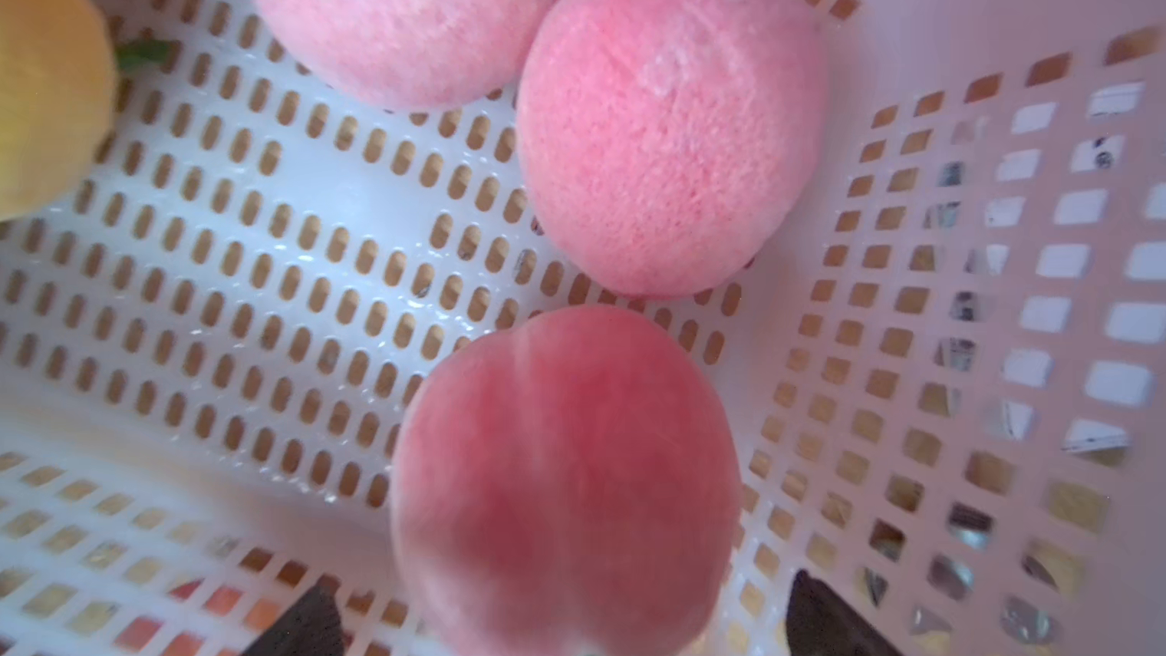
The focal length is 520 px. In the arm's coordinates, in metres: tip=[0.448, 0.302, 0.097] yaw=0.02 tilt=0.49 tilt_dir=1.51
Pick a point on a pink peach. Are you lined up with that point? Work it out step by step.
Pink peach: at (563, 490)
Where the gripper would land: (569, 608)
Offset right in the image: about -0.002 m
Offset up in the image: about 0.021 m
Image right, in the arm's axes = (cos(yaw), sin(yaw)) = (cos(0.02), sin(0.02)) = (1.000, 0.020)
Image up, in the arm's axes = (-sin(yaw), cos(yaw)) = (-0.020, 1.000)
Move = offset right * image right + offset up * image up = -0.002 * (1.000, 0.020) + 0.021 * (-0.020, 1.000) = (-0.002, 0.021) m
Goal = tip + move = (0.448, 0.302) + (-0.002, 0.021) = (0.446, 0.323) m
Length of the move = sqrt((-0.002)^2 + 0.021^2) = 0.021 m
Lined up (within 0.02 m)? 0.021 >= 0.02, so no
